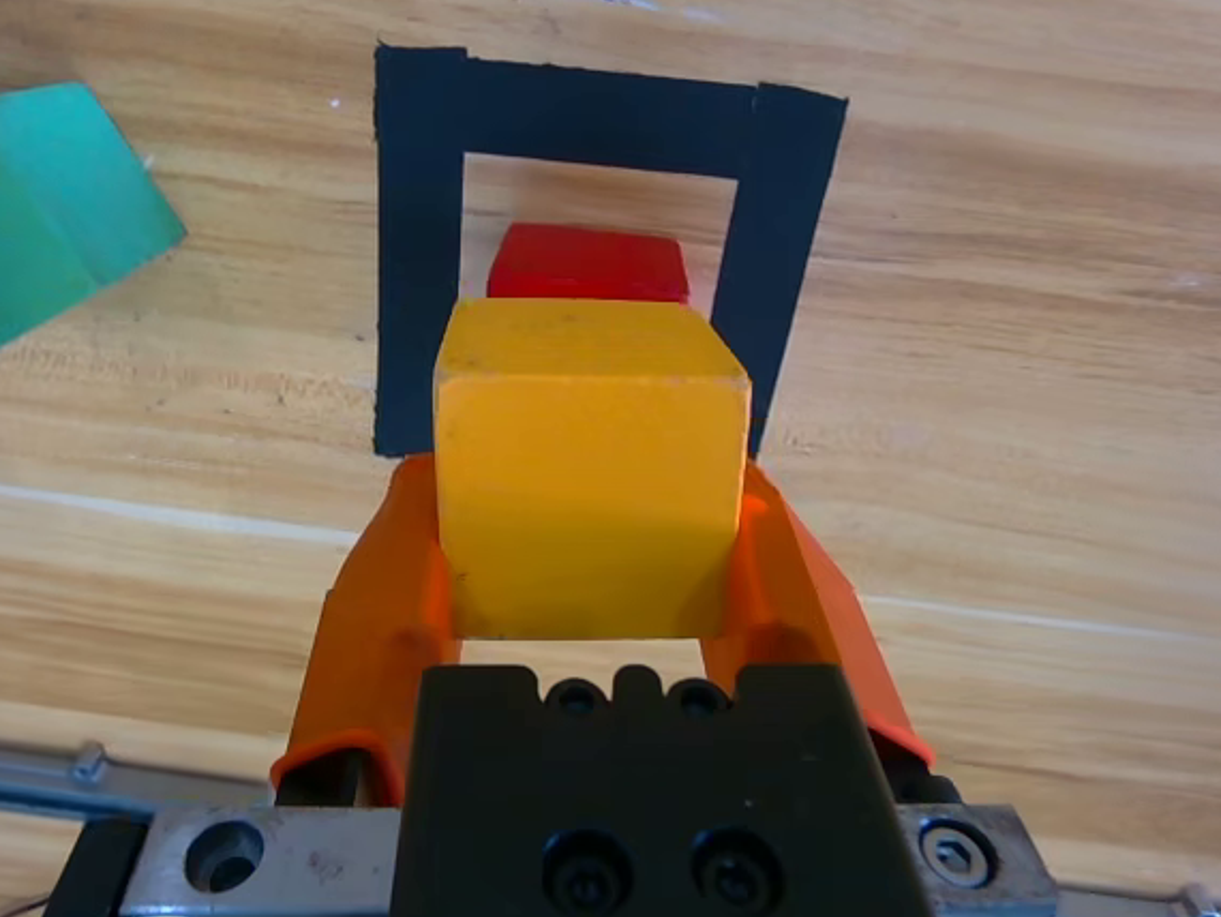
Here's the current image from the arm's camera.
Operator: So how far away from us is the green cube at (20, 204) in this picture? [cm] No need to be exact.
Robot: 16
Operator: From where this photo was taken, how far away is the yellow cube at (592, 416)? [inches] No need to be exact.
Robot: 4
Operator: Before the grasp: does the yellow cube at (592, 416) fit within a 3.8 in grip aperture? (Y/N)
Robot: Y
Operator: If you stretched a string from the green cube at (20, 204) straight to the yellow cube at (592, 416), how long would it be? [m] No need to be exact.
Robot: 0.13
